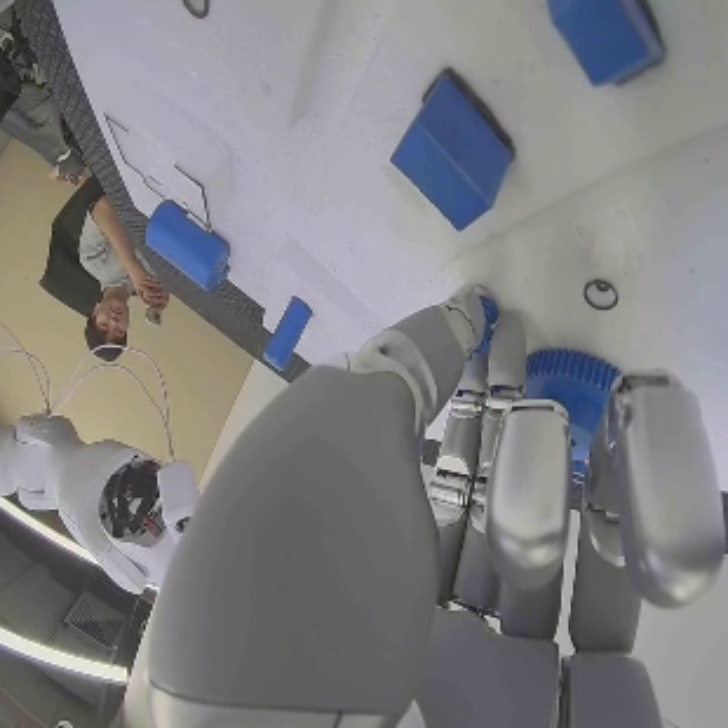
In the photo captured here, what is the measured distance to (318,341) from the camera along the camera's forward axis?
0.25 meters

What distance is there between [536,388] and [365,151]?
10.0 cm

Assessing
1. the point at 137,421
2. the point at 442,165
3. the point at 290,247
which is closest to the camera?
the point at 442,165

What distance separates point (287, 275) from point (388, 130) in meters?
0.12

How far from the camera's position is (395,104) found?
0.07 metres

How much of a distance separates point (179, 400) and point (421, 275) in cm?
177.4

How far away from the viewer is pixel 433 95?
0.06 meters

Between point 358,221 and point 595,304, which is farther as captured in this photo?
point 358,221

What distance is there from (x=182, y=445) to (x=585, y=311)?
188.7 centimetres

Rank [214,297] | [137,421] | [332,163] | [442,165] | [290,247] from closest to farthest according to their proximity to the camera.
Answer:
[442,165] < [332,163] < [290,247] < [214,297] < [137,421]

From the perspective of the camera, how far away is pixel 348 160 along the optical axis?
0.10m

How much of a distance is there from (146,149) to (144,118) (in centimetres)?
1.3

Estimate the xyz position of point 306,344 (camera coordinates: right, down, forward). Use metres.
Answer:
(-0.049, -0.014, 0.274)

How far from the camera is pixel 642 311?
0.07m

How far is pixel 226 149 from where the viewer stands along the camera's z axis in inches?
5.16

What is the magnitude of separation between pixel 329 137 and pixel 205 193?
74 mm

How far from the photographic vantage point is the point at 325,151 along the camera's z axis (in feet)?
0.35

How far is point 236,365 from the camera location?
168.1cm

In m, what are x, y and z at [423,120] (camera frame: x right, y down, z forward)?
(0.011, -0.039, 0.057)

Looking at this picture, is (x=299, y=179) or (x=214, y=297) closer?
(x=299, y=179)

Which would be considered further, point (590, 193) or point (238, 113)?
point (238, 113)

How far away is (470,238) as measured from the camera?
0.10 meters

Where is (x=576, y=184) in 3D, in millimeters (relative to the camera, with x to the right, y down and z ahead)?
(47, -35, 60)
